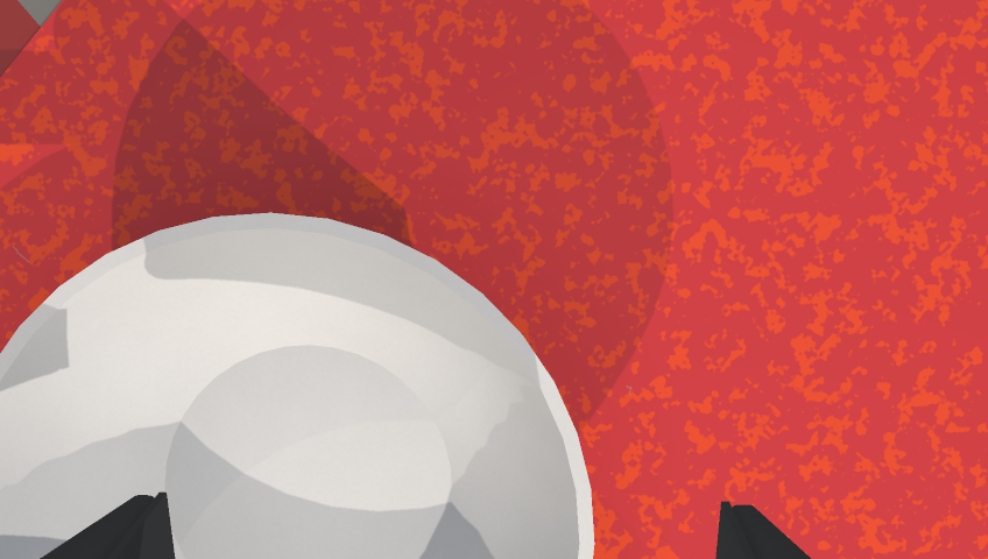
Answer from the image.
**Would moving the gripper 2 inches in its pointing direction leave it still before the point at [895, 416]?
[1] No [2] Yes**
2

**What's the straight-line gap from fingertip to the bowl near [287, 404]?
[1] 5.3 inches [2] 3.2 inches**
2

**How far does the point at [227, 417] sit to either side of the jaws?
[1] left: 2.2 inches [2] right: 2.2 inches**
1

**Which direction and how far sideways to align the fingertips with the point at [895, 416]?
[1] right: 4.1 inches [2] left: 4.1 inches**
1

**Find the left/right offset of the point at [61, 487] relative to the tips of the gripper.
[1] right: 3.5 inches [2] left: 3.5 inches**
2

